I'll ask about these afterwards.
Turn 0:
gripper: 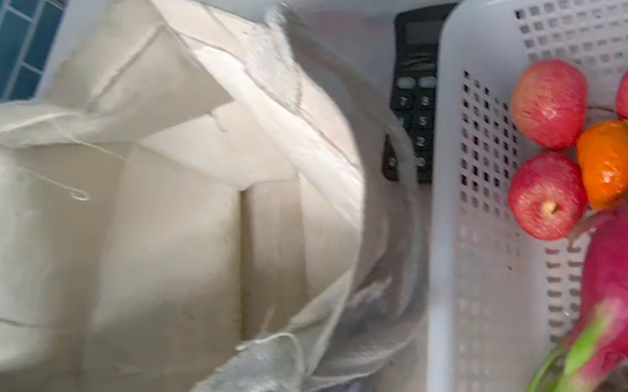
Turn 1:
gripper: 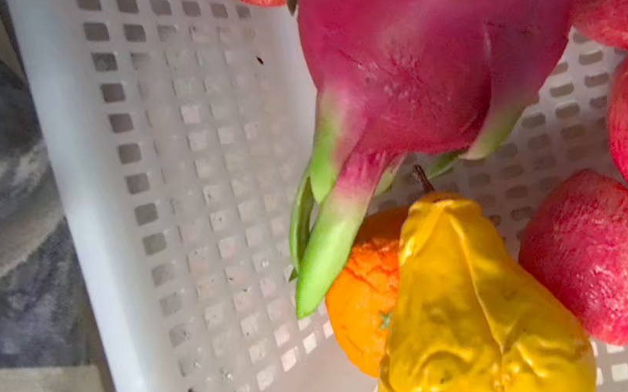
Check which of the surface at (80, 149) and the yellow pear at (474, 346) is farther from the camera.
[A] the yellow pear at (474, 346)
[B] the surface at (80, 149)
[B] the surface at (80, 149)
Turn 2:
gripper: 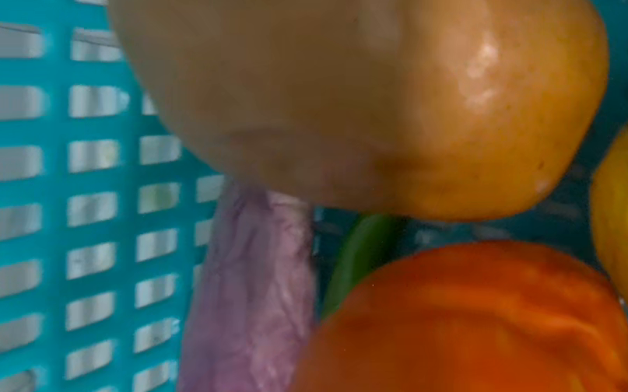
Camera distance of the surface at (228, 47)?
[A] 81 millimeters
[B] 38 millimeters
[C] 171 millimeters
[A] 81 millimeters
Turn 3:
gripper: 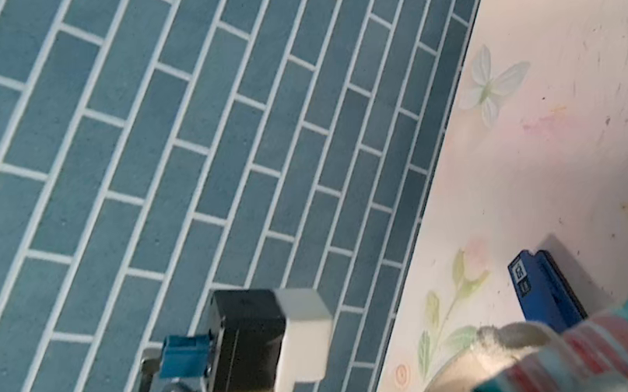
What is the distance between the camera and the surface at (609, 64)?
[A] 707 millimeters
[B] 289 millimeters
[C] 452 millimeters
[C] 452 millimeters
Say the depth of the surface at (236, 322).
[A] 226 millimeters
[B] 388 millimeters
[A] 226 millimeters
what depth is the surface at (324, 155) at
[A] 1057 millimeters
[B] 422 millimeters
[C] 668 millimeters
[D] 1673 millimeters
[C] 668 millimeters
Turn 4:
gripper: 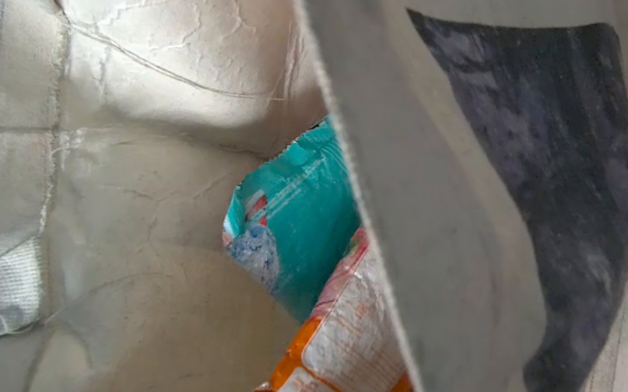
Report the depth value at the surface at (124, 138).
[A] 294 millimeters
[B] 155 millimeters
[A] 294 millimeters
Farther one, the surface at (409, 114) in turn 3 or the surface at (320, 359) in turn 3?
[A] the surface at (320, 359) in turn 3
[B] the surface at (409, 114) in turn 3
[B] the surface at (409, 114) in turn 3
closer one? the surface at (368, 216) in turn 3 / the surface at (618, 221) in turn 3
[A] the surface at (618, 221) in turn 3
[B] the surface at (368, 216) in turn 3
[A] the surface at (618, 221) in turn 3
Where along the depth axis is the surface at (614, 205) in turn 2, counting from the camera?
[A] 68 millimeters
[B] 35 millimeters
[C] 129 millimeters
[A] 68 millimeters
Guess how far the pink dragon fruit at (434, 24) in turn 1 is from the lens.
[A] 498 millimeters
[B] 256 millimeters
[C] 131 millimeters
[C] 131 millimeters
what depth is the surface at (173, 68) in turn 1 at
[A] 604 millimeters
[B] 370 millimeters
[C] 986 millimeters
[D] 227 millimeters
[D] 227 millimeters
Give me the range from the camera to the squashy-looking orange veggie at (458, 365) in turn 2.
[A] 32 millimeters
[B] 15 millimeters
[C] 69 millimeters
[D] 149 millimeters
[C] 69 millimeters
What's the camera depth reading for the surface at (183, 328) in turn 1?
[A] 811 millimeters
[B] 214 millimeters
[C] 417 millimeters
[B] 214 millimeters
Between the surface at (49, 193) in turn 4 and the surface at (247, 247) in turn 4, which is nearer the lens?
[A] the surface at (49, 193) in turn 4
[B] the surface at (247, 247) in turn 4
[B] the surface at (247, 247) in turn 4
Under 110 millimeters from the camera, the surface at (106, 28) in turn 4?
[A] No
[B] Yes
[A] No
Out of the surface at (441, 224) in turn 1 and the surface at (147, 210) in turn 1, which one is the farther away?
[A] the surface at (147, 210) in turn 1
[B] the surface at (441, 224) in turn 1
[A] the surface at (147, 210) in turn 1
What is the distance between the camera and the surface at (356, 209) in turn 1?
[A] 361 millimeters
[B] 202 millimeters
[B] 202 millimeters
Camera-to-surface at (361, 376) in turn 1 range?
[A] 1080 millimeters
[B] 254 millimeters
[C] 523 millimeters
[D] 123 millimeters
[B] 254 millimeters
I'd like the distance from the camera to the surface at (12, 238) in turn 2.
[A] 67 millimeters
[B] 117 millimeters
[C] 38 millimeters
[B] 117 millimeters
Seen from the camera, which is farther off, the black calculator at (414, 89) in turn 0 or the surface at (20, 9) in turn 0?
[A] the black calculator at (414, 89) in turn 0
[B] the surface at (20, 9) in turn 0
[B] the surface at (20, 9) in turn 0
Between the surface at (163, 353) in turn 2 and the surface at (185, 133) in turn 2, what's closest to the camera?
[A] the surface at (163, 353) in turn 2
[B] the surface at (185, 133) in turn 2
[B] the surface at (185, 133) in turn 2
